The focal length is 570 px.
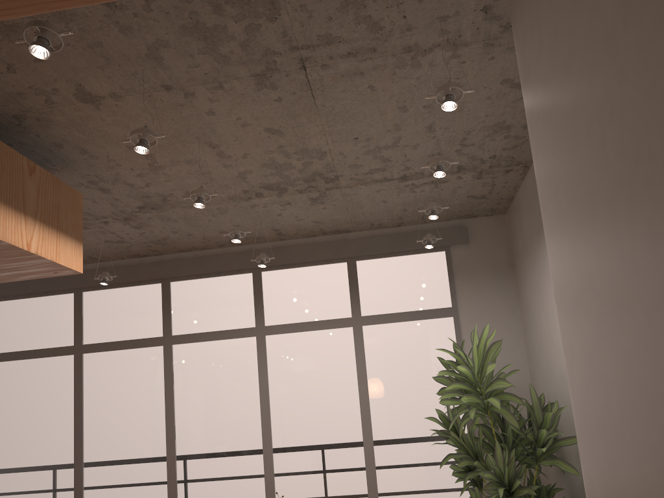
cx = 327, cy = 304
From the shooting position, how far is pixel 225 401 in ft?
19.4

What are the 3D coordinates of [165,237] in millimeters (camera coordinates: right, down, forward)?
(-1623, -670, 5729)

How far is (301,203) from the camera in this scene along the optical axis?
5.10m

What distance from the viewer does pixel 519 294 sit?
5.63 m

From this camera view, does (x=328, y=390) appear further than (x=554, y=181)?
Yes

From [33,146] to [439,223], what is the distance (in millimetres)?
3807

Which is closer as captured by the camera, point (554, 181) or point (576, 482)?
point (554, 181)

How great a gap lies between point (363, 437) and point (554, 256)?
418 cm

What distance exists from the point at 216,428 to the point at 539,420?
10.9 feet

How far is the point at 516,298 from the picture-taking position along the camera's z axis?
18.8 feet

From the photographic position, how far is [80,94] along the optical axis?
10.4ft

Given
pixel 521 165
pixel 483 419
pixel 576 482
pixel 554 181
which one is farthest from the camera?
pixel 483 419

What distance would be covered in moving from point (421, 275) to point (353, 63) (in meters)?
3.07

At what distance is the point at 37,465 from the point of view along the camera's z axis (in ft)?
19.9

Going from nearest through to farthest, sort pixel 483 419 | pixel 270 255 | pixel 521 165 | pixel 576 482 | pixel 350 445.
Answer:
1. pixel 576 482
2. pixel 521 165
3. pixel 483 419
4. pixel 350 445
5. pixel 270 255

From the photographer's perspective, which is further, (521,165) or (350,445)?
(350,445)

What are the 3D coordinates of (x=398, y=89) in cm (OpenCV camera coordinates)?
(42, -128, 339)

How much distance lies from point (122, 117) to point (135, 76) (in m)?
0.46

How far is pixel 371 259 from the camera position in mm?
5977

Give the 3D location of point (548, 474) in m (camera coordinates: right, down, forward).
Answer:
(2.01, 1.54, 5.20)

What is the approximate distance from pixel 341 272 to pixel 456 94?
108 inches

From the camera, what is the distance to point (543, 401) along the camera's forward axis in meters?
4.88

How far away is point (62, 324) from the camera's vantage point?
249 inches
